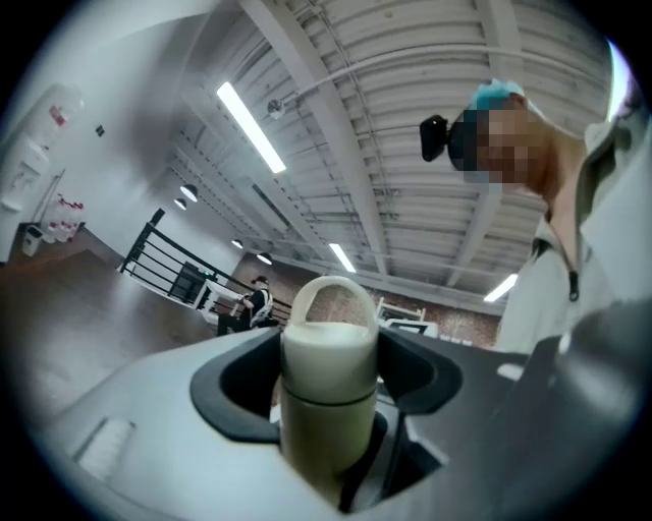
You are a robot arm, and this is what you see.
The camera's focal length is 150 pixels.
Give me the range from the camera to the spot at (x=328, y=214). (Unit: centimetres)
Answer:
302.0 centimetres
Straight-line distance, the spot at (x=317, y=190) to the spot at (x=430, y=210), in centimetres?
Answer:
182.9 centimetres
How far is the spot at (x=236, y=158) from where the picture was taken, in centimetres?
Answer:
208.1 centimetres
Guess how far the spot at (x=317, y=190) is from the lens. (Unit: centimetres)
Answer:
255.6 centimetres
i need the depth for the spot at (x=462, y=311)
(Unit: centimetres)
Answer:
271.6 centimetres
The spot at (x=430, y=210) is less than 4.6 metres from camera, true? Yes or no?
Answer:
yes
